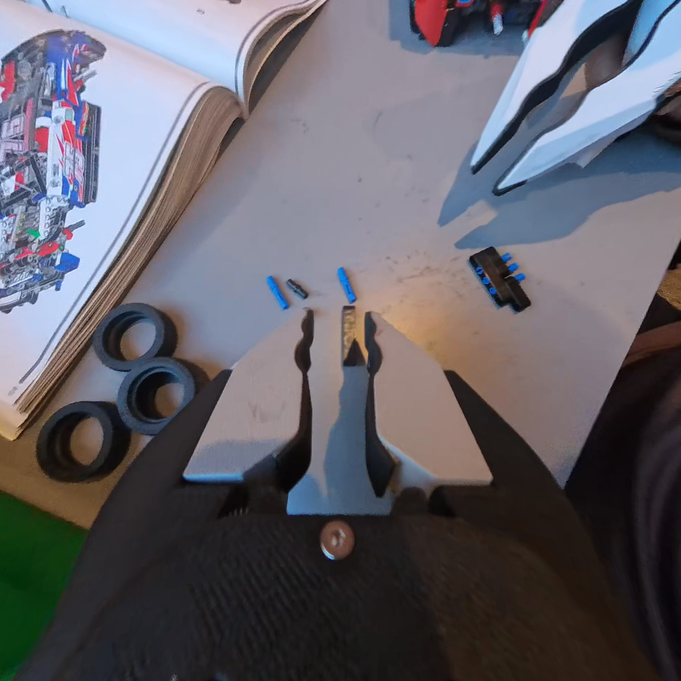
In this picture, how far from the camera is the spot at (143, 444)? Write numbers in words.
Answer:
One hundred sixty-eight millimetres.
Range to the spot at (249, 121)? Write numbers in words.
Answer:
Two hundred twenty-two millimetres.
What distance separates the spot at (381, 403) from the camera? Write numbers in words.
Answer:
Eighty-two millimetres.
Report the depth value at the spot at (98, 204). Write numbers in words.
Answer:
One hundred eighty millimetres.
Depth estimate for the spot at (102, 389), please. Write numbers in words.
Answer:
One hundred seventy-seven millimetres.
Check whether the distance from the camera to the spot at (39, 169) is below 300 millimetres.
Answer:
Yes.
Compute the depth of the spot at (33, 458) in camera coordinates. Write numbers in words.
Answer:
One hundred sixty-eight millimetres.
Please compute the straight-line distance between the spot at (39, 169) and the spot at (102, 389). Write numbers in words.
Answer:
One hundred fifty-two millimetres.
